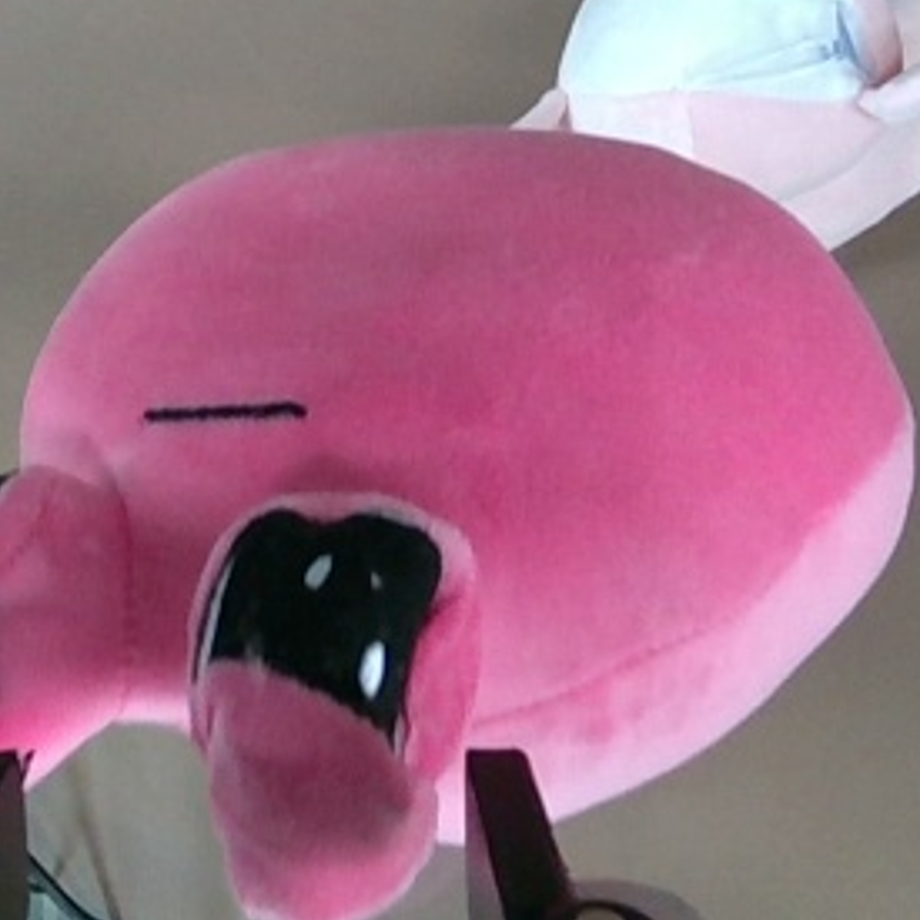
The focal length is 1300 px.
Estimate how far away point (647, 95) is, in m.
0.396
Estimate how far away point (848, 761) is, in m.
0.611
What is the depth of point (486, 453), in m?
0.208
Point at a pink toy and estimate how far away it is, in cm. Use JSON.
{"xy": [439, 439], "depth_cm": 20.9}
